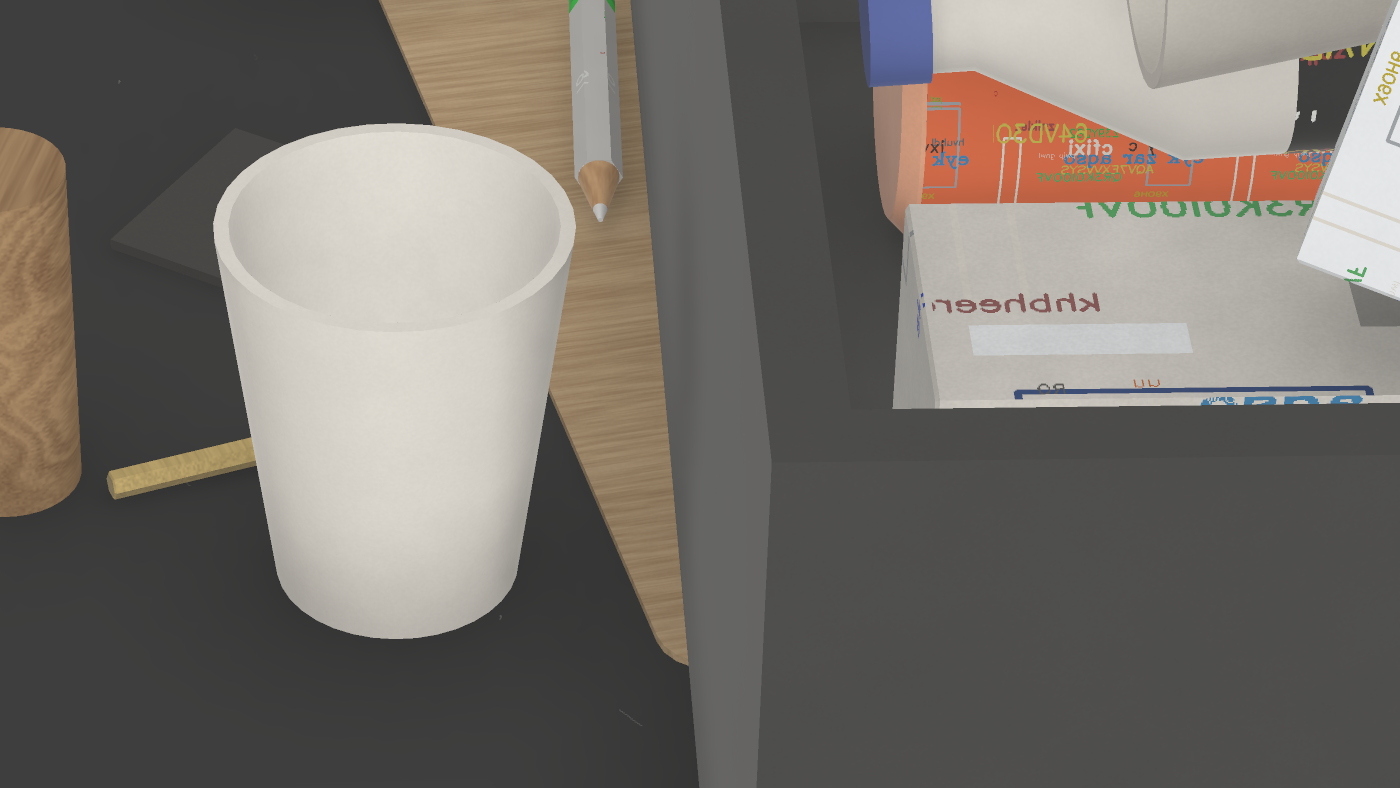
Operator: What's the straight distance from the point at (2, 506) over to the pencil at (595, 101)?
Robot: 0.188 meters
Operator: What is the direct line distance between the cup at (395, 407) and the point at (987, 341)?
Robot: 0.119 meters
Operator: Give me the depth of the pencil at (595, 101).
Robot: 1.206 meters
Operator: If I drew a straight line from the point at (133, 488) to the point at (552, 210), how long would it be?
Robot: 0.119 meters
